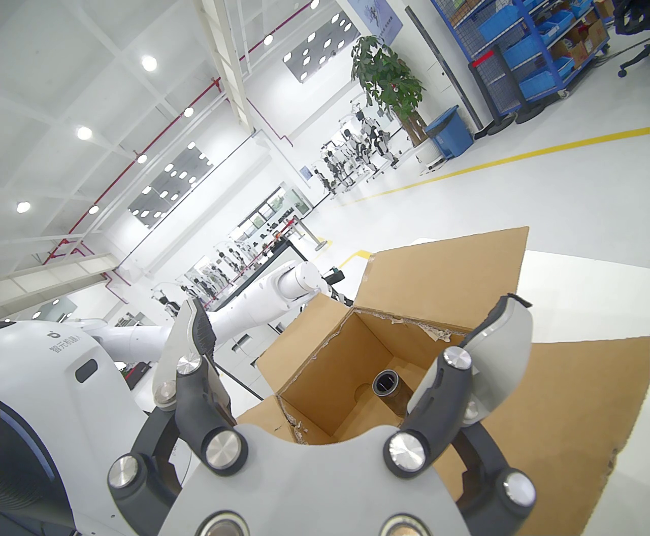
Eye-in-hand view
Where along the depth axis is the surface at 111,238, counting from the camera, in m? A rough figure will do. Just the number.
5.95

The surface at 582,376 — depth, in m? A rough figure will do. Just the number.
0.27

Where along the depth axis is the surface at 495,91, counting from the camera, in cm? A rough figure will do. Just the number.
279

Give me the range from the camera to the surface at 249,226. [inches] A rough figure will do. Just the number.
231

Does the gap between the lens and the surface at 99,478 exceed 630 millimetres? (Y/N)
N.

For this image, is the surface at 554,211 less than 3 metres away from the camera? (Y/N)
Y.

